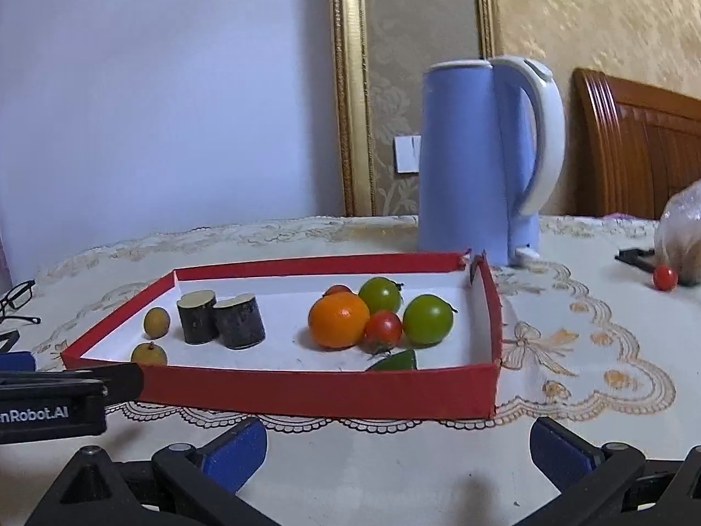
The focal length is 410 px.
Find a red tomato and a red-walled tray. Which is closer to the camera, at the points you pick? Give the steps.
Red tomato: pixel (383, 330), depth ≈ 27.5 cm
Red-walled tray: pixel (280, 377), depth ≈ 20.6 cm
Compare the depths: 20.6 < 27.5
Closer to the camera: red-walled tray
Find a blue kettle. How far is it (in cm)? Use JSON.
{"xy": [487, 181], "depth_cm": 40.2}
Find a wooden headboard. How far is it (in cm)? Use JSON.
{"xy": [654, 139], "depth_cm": 90.0}
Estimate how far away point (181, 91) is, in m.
0.835
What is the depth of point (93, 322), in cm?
36.4
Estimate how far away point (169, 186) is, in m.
0.933
